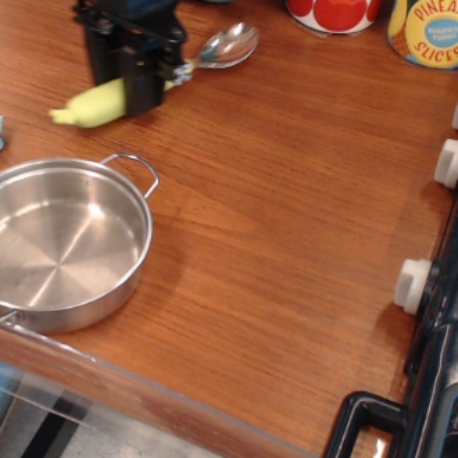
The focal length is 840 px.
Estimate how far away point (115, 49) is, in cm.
52.0
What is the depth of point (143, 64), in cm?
47.8
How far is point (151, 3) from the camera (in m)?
0.480
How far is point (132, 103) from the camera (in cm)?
50.4
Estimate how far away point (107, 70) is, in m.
0.522
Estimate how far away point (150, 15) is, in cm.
47.2
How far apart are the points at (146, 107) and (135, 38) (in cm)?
4.5
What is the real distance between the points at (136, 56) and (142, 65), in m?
0.007
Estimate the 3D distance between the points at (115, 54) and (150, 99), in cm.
3.7
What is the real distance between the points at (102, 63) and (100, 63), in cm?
0.1
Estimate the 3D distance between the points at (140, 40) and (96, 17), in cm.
4.0
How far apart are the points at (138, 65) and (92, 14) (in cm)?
5.1
